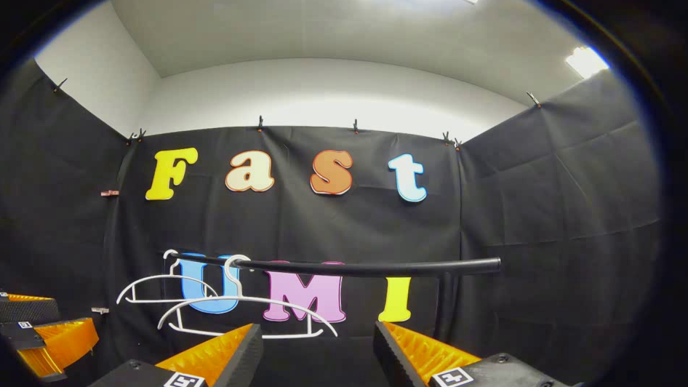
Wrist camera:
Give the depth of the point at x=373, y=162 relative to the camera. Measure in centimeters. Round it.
117 centimeters.
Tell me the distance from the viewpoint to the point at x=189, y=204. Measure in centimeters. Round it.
90 centimeters.
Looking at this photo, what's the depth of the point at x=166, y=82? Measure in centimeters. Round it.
134 centimeters.
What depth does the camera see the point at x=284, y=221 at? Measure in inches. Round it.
38 inches.
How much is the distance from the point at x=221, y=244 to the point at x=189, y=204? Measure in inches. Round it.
11 inches.
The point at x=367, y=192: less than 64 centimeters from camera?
No.
